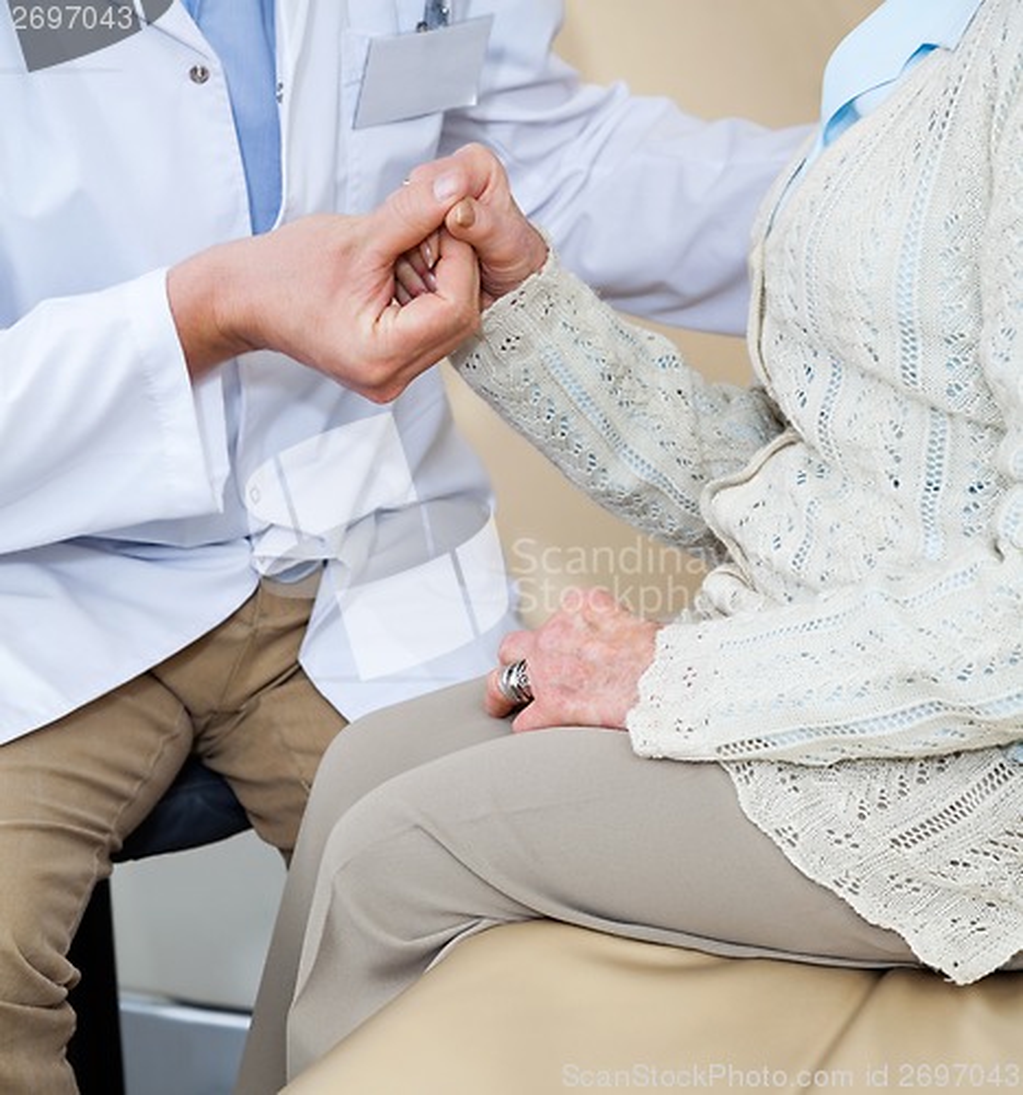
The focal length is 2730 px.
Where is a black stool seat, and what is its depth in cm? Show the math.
Location: (187, 815)
Edge pixels: (115, 859), (231, 789)
Apparent size = sqrt((231 - 115)^2 + (859 - 789)^2) = 135 px
Real size: about 7.9 cm
Distance from the camera = focal length * real size / apparent size = 2730 * 7.9 / 135 = 159.8 cm
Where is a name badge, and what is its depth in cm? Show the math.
Location: (423, 73)
Edge pixels: (355, 108), (489, 38)
Apparent size = sqrt((489 - 355)^2 + (108 - 38)^2) = 151 px
Real size: about 8.7 cm
Distance from the camera = focal length * real size / apparent size = 2730 * 8.7 / 151 = 157.3 cm
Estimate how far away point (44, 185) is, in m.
1.476
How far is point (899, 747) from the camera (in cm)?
119.9
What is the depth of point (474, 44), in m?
1.598
